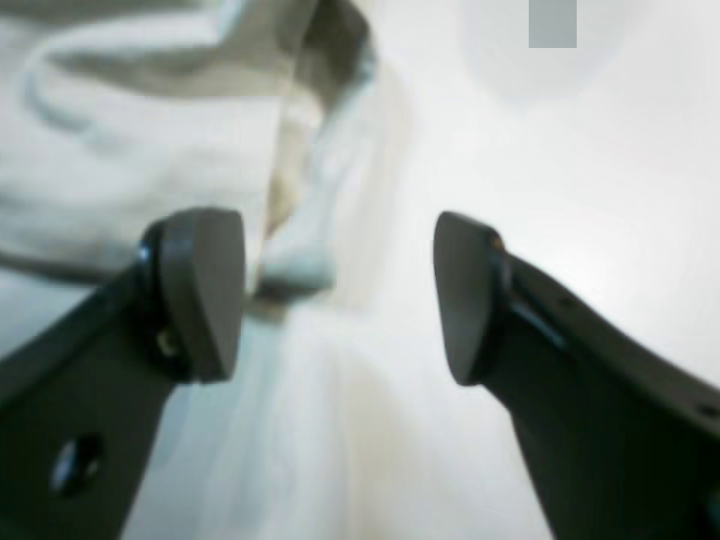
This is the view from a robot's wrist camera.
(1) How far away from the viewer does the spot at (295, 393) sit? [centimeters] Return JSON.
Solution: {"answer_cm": 15.6}
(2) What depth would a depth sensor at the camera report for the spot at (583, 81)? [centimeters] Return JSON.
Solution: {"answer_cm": 19.8}
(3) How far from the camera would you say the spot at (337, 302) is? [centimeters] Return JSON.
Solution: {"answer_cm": 16.4}
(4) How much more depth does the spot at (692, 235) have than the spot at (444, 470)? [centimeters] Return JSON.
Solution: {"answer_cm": 3.4}
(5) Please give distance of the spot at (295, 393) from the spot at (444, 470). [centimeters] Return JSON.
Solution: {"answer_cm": 6.5}
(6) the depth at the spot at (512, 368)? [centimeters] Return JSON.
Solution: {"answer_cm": 8.1}
